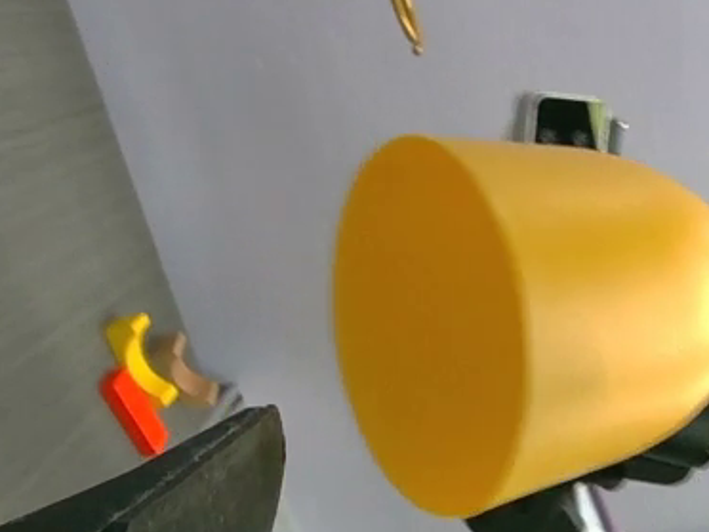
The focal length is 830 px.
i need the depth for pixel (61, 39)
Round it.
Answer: 74cm.
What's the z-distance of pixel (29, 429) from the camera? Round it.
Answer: 60cm.
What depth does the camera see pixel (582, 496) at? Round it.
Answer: 48cm.
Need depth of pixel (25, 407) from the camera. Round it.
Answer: 60cm.
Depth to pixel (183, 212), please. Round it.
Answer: 82cm.
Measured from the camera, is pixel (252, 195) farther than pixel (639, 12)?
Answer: Yes.
